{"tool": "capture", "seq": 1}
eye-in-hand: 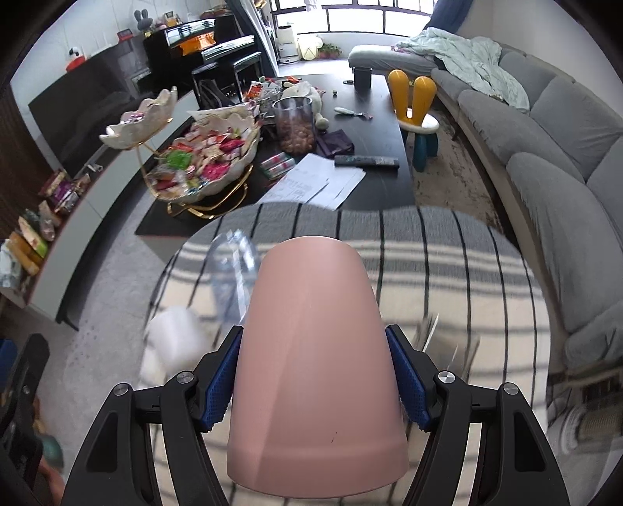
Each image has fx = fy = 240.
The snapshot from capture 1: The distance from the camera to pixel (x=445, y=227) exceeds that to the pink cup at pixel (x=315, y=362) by 238 mm.
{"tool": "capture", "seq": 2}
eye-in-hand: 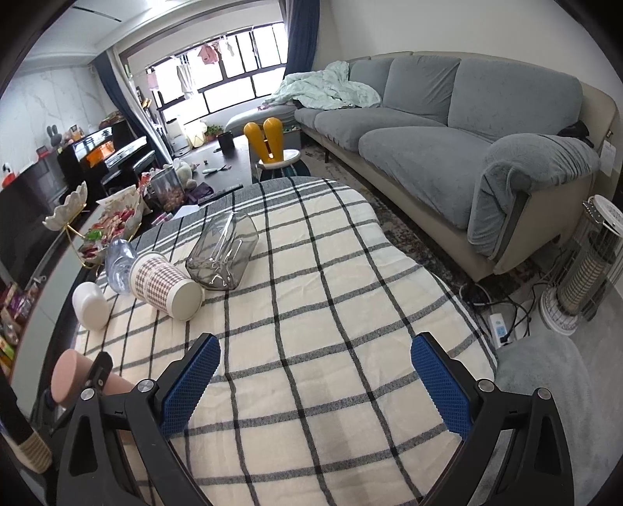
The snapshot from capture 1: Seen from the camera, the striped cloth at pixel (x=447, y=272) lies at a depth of 280 mm.
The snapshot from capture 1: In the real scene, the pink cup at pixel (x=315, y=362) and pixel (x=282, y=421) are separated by 23 mm, point to point.
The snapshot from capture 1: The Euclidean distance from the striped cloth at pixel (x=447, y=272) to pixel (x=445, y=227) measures 76 mm.
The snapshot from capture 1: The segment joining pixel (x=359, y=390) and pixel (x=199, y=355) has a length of 199 mm.
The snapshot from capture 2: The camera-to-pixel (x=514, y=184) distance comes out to 326 mm.
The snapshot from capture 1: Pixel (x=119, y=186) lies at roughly 1056 mm from the camera.
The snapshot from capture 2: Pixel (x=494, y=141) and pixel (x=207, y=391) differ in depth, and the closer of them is pixel (x=207, y=391).
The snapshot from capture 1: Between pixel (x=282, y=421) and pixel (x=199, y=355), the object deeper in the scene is pixel (x=199, y=355).
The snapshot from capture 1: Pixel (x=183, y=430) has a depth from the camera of 48 mm.
